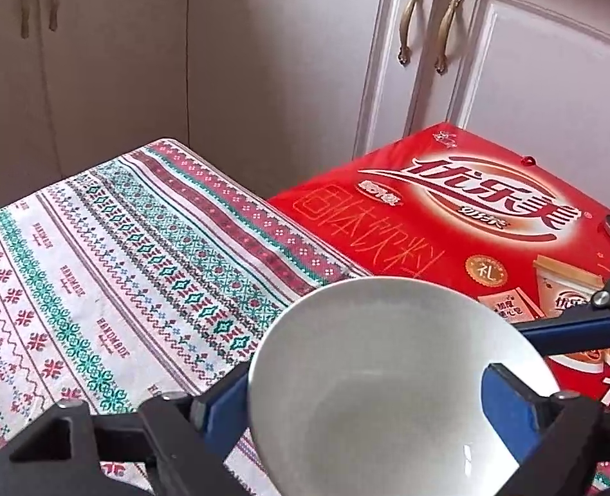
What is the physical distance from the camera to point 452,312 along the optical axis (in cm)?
18.2

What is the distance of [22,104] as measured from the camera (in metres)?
0.848

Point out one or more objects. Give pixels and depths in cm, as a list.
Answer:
- red printed cardboard carton (444,205): 47.7 cm

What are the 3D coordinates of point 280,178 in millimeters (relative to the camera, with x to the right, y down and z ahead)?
(-57, -159, 1089)

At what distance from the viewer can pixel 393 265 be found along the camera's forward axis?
0.405 m

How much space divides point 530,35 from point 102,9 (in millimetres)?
837

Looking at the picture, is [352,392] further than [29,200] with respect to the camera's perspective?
No

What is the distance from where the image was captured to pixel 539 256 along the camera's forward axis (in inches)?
17.04

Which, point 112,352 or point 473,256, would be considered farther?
point 473,256

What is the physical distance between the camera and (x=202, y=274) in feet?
1.206

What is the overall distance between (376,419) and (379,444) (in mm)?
10

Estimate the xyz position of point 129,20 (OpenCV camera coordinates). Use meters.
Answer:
(-0.407, -0.502, 0.938)

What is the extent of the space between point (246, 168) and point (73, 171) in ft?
1.409

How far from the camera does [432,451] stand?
0.167 m

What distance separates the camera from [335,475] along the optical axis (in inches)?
5.90

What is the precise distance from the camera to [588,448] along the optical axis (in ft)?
0.234

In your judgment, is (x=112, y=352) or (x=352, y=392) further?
(x=112, y=352)

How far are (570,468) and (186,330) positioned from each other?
28.8 centimetres
